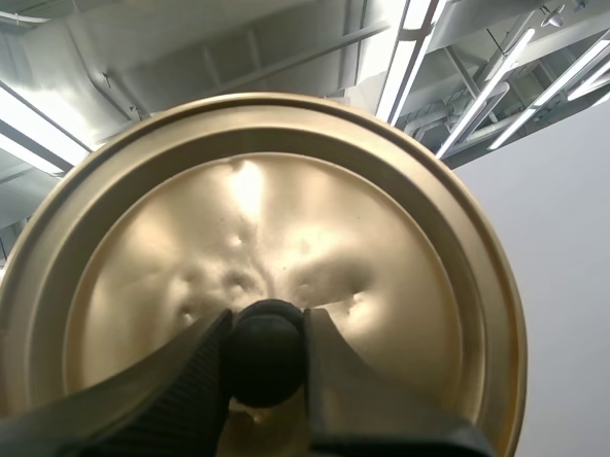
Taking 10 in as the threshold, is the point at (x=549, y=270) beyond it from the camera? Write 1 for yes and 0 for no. 1
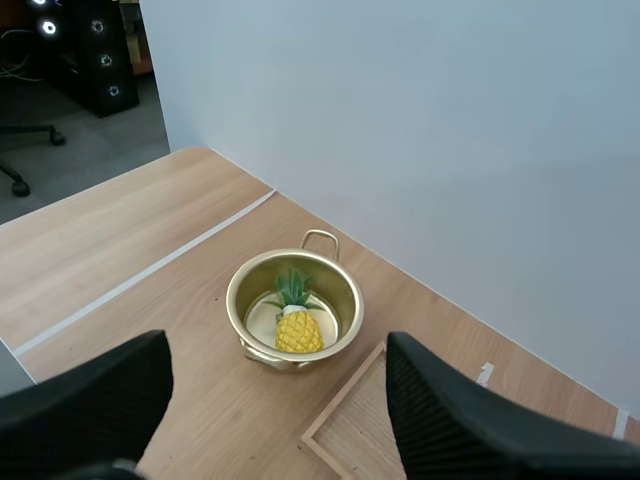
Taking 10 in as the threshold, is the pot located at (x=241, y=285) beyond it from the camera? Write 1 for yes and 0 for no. 1
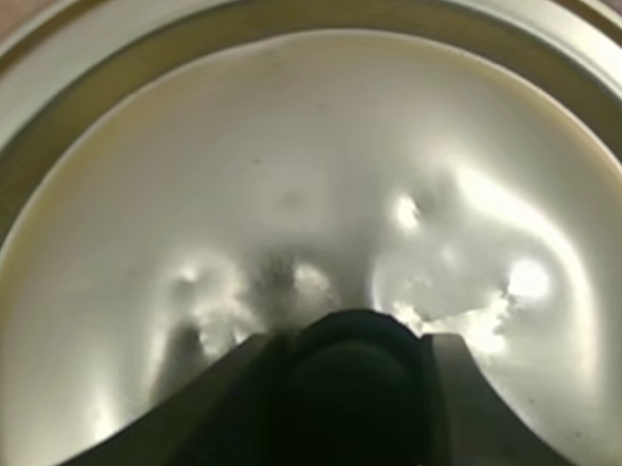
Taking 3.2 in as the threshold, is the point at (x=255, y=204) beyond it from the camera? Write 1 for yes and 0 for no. 1
